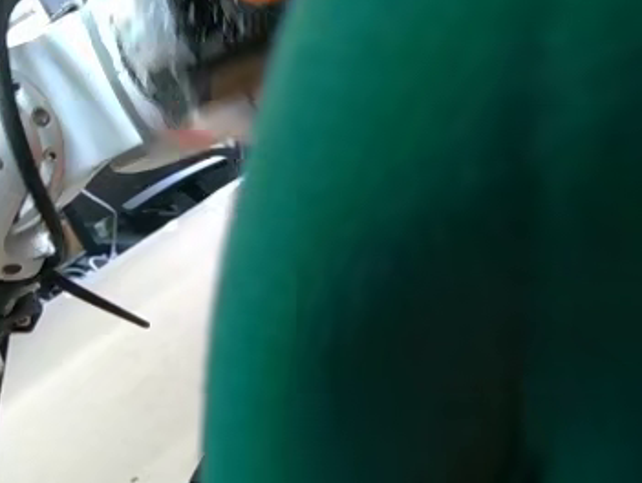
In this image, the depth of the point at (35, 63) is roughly 0.23m.
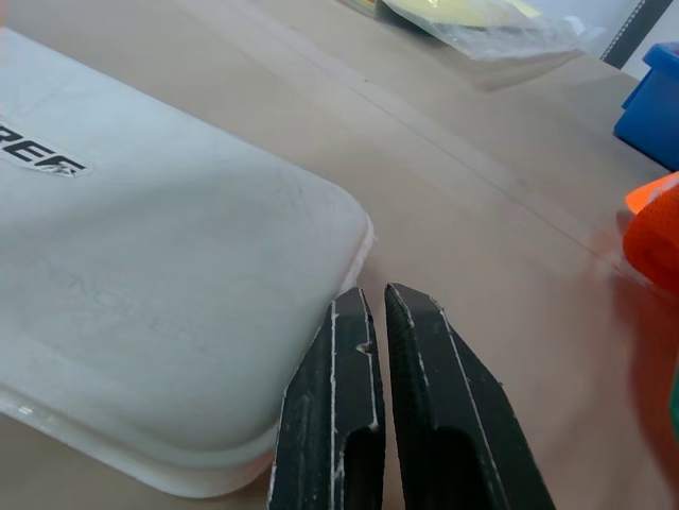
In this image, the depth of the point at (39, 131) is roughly 0.11m.
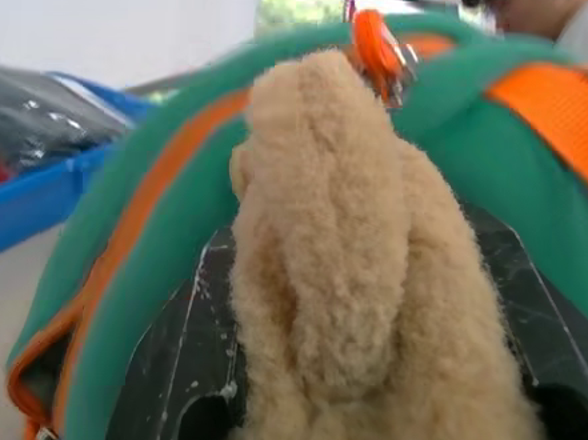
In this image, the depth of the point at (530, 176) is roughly 0.10m.
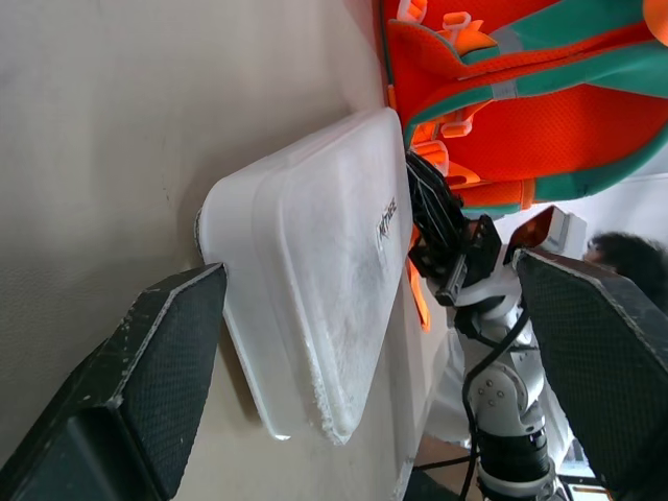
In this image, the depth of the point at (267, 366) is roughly 0.11m.
